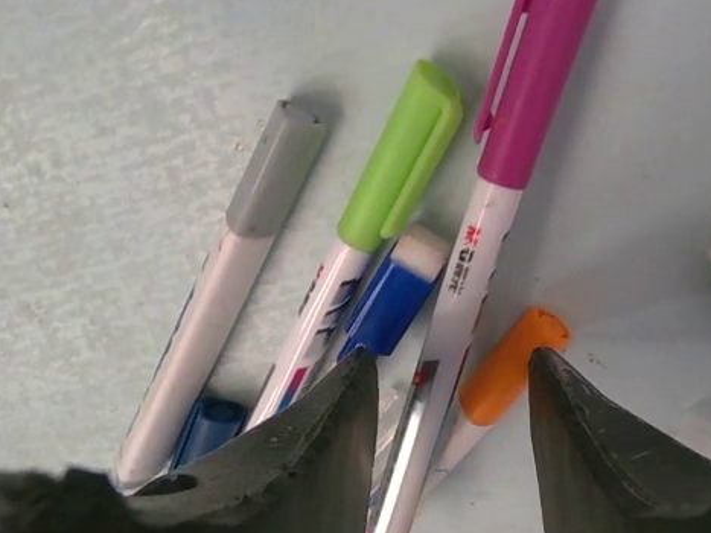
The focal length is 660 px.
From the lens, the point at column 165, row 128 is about 16.1 cm away.
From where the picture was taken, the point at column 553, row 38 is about 11.8 cm away.
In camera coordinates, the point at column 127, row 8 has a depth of 15.3 cm.
